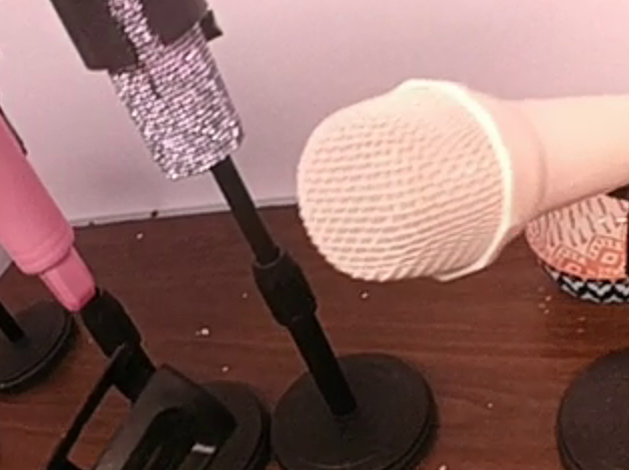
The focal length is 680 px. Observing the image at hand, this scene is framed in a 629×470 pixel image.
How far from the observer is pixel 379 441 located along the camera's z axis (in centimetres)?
39.3

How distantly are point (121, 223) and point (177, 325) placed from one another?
0.244m

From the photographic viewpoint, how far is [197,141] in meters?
0.245

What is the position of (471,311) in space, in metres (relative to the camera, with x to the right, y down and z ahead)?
(0.113, 0.054, 0.479)

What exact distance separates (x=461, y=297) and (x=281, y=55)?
0.283 m

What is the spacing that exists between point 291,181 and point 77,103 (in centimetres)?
26.5

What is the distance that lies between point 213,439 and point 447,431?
0.864 feet

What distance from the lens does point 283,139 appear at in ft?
2.230

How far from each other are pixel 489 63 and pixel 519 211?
438 mm

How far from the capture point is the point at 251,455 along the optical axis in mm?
419

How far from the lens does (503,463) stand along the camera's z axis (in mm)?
370

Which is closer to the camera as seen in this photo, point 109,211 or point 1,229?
point 1,229

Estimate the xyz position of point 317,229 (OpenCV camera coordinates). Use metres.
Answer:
(0.001, -0.001, 0.157)

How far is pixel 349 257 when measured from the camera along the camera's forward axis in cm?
15.2

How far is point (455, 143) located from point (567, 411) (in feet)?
0.909

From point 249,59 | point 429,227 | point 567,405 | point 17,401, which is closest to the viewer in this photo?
point 429,227

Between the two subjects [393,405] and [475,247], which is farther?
[393,405]

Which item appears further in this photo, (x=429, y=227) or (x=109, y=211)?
(x=109, y=211)

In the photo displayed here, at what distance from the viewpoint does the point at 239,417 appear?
1.474 feet

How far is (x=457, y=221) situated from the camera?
0.146m

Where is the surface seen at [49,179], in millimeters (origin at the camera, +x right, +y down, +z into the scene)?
(-341, -76, 831)

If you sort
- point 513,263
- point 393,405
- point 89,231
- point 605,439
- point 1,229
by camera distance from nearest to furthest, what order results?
point 1,229 → point 605,439 → point 393,405 → point 513,263 → point 89,231

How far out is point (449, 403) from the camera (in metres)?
0.421
